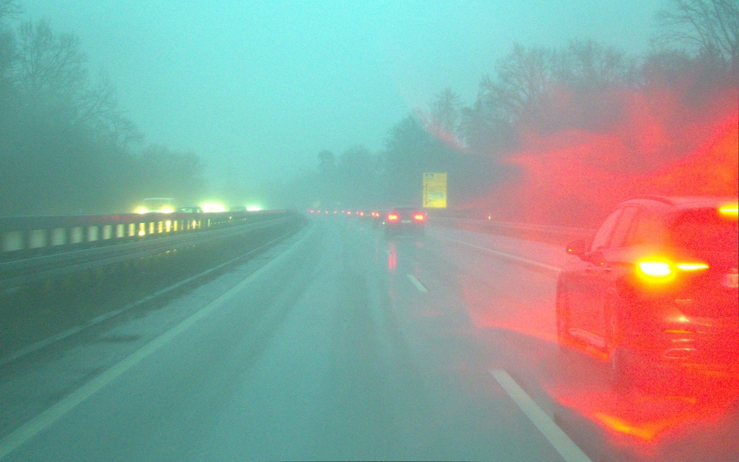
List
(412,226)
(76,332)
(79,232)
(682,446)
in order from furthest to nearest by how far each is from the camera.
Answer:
(412,226) → (79,232) → (76,332) → (682,446)

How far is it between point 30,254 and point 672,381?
10.8 meters

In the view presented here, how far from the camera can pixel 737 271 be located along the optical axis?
8975 millimetres

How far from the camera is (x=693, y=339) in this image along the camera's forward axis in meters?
8.91

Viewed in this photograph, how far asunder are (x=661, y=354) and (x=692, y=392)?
1.06ft

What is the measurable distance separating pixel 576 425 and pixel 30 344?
609cm

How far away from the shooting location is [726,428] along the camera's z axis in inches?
347

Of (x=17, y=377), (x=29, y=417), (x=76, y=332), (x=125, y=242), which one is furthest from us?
(x=125, y=242)

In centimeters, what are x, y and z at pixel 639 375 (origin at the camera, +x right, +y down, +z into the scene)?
(186, 101, 902)

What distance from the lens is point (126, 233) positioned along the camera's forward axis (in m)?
24.3

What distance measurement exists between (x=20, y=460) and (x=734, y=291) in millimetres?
4770

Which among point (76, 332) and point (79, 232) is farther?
point (79, 232)

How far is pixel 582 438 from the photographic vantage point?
8.33 m

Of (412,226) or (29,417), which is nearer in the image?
(29,417)

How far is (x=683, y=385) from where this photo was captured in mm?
8863

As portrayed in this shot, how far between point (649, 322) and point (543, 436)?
1.07 m

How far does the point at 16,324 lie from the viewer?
1518 cm

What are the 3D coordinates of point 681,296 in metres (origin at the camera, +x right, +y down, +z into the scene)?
(2.14, 0.48, 9.01)

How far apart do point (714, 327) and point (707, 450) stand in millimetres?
831

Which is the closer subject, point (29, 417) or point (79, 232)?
point (29, 417)

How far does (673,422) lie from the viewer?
8.77m

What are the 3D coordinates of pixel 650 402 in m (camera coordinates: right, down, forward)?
(1.95, 1.20, 9.05)

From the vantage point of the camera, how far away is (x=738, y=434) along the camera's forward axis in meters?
8.73
